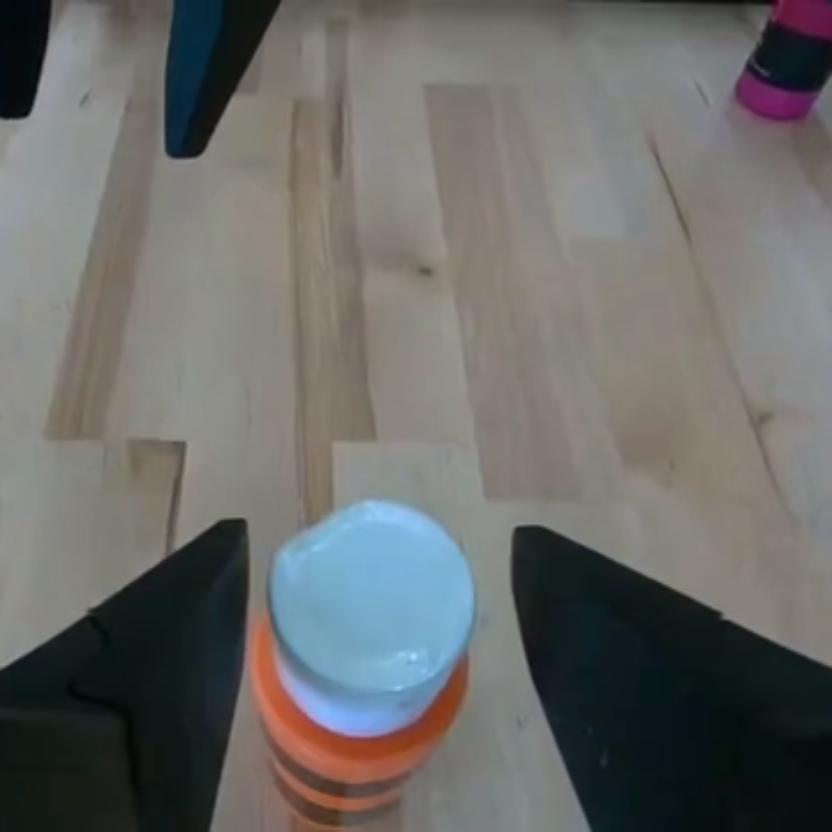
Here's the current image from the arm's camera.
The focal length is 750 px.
Relative to the gripper, where exactly is the pink paint bottle: left/right, above/below, ahead/behind in cm?
=> right 20.0, then up 9.6, then forward 24.8
